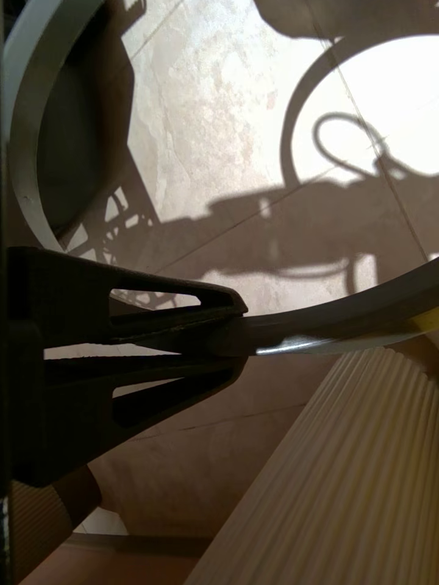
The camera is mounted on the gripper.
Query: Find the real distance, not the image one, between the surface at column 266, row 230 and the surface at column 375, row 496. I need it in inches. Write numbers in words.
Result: sixteen inches
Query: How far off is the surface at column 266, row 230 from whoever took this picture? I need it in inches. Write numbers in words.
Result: twenty-three inches
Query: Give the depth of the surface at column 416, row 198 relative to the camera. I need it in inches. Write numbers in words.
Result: nineteen inches
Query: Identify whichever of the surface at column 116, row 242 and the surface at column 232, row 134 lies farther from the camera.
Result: the surface at column 116, row 242
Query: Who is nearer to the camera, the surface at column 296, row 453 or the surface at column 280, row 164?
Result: the surface at column 296, row 453
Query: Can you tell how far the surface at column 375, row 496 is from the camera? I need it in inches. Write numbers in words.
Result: ten inches
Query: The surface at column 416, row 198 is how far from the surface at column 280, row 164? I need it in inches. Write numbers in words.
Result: seven inches
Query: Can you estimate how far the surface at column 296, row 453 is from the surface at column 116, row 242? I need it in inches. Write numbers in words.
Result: twenty-two inches
